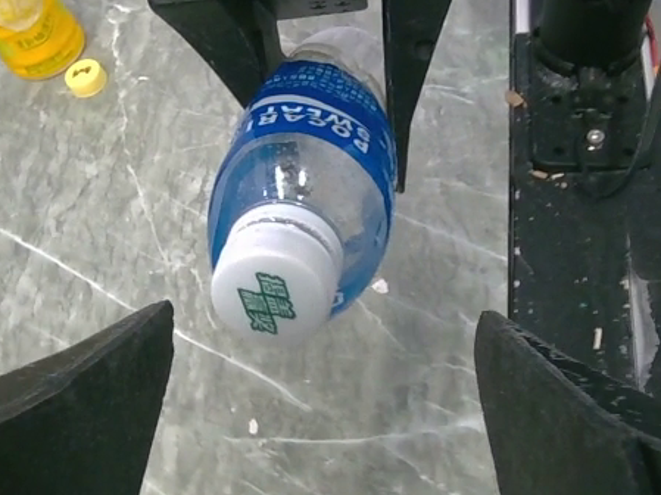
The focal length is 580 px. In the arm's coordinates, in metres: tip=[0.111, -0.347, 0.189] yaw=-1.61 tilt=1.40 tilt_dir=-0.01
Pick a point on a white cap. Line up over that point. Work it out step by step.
White cap: pixel (276, 280)
Spot straight below the gripper: (324, 322)
Gap right in the picture ~ -0.006 m
Gap up in the picture ~ 0.001 m
Picture right, in the arm's axes = (cos(yaw), sin(yaw)) = (cos(-1.61), sin(-1.61)) = (-0.039, -0.999)
Picture up, in the arm's axes = (-sin(yaw), cos(yaw)) = (0.999, -0.039)
Move = gap right * picture right + gap up * picture up = -0.006 * (-0.039, -0.999) + 0.001 * (0.999, -0.039) = (0.001, 0.006) m
New position = tip + move = (0.111, -0.347) + (0.001, 0.006) = (0.112, -0.341) m
Distance to move = sqrt(0.001**2 + 0.006**2) = 0.006 m
Lined up already (within 0.02 m)? 0.006 < 0.02, so yes
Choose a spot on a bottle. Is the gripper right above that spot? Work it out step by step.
Bottle: pixel (301, 209)
Spot straight below the gripper: (324, 322)
Gap right in the picture ~ -0.002 m
Gap up in the picture ~ 0.020 m
Picture right, in the arm's axes = (cos(yaw), sin(yaw)) = (cos(-1.61), sin(-1.61)) = (-0.039, -0.999)
Picture up, in the arm's axes = (-sin(yaw), cos(yaw)) = (0.999, -0.039)
Move = gap right * picture right + gap up * picture up = -0.002 * (-0.039, -0.999) + 0.020 * (0.999, -0.039) = (0.020, 0.001) m
New position = tip + move = (0.111, -0.347) + (0.020, 0.001) = (0.131, -0.346) m
Distance to move = sqrt(0.020**2 + 0.001**2) = 0.02002 m
Lined up (within 0.02 m)? 0.02002 >= 0.02, so no
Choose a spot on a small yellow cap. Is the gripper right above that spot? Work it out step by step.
Small yellow cap: pixel (86, 77)
Spot straight below the gripper: (324, 322)
Gap right in the picture ~ -0.231 m
Gap up in the picture ~ 0.279 m
Picture right, in the arm's axes = (cos(yaw), sin(yaw)) = (cos(-1.61), sin(-1.61)) = (-0.039, -0.999)
Picture up, in the arm's axes = (-sin(yaw), cos(yaw)) = (0.999, -0.039)
Move = gap right * picture right + gap up * picture up = -0.231 * (-0.039, -0.999) + 0.279 * (0.999, -0.039) = (0.288, 0.220) m
New position = tip + move = (0.111, -0.347) + (0.288, 0.220) = (0.399, -0.127) m
Distance to move = sqrt(0.288**2 + 0.220**2) = 0.362 m
Lined up (within 0.02 m)? 0.362 >= 0.02, so no
